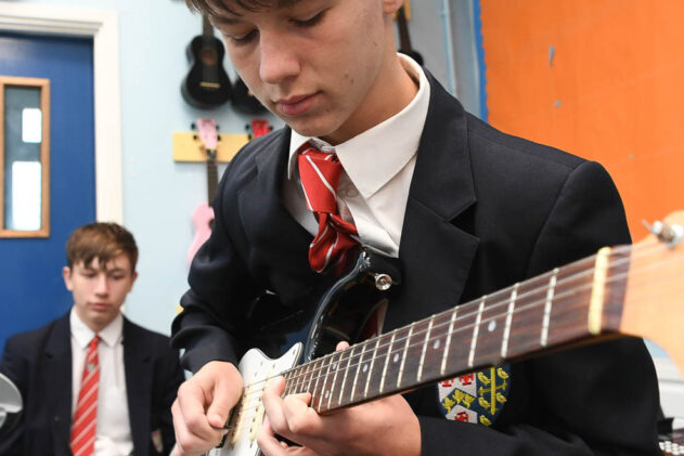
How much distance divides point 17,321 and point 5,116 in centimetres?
70

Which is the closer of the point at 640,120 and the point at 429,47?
the point at 640,120

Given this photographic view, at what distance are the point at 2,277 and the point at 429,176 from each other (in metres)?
2.04

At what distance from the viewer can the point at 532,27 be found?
8.86 feet

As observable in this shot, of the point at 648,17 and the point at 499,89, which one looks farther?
the point at 499,89

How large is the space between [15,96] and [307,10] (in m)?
2.07

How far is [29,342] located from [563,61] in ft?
6.30

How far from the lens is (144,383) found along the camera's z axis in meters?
2.22

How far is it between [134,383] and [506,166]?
5.51ft

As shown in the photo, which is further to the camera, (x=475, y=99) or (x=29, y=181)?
(x=475, y=99)

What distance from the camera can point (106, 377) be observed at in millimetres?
2249

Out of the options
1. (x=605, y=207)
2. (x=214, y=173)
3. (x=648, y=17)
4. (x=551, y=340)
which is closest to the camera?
(x=551, y=340)

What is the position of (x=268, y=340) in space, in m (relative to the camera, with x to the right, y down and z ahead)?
(-0.11, 0.16, 1.10)

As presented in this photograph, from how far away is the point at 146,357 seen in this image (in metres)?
2.25

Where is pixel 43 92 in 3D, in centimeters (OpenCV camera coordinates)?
(-104, -47, 256)

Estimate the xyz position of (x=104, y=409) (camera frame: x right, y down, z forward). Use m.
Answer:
(-0.70, 0.53, 2.23)

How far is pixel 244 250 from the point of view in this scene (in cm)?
111

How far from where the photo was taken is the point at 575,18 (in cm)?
250

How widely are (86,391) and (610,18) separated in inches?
76.8

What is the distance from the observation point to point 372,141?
2.93 feet

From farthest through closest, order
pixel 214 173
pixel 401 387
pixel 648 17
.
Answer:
pixel 214 173 > pixel 648 17 > pixel 401 387

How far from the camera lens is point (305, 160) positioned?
0.97 m

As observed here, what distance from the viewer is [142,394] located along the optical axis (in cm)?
221
